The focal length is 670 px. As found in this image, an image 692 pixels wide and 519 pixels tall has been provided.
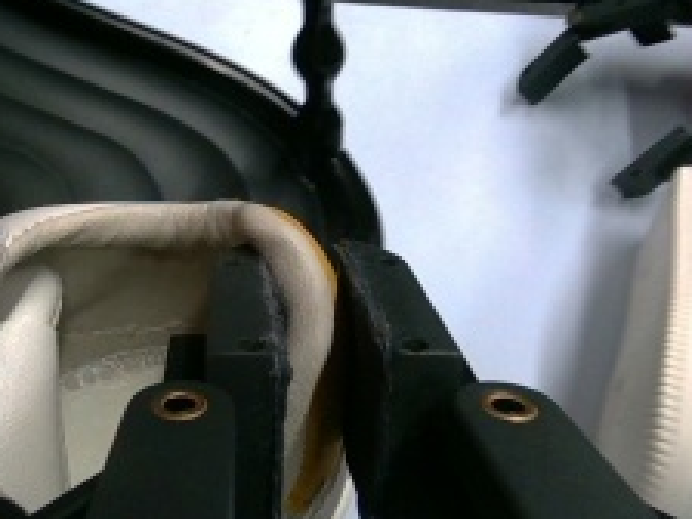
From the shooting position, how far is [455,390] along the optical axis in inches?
3.08

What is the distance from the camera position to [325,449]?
9.4 cm

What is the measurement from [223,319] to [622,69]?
409 millimetres

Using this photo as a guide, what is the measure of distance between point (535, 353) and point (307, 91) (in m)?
0.167

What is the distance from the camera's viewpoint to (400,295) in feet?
0.305

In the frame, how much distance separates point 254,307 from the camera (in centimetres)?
8.8

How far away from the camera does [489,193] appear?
36.6cm

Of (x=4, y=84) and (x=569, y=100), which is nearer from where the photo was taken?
(x=4, y=84)

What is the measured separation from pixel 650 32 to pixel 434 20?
0.131 metres

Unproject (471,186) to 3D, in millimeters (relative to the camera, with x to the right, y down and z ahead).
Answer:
(64, -39, 369)

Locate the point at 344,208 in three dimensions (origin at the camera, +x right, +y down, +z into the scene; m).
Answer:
(-0.001, -0.017, 0.227)

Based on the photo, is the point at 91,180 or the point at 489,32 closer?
the point at 91,180

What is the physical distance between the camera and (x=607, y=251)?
1.133 ft

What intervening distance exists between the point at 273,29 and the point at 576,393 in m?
0.301

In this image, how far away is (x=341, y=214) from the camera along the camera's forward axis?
227 millimetres

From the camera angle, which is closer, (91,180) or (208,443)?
(208,443)

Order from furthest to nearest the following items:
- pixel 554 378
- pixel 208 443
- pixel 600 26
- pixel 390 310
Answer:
pixel 600 26
pixel 554 378
pixel 390 310
pixel 208 443

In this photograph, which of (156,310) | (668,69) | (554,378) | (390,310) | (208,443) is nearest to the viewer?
(208,443)

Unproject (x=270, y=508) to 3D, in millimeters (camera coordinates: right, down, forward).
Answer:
(-9, 30, 79)

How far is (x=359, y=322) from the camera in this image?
9.1 centimetres

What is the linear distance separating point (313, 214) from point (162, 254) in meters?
0.105

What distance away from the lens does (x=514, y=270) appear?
33.7 centimetres
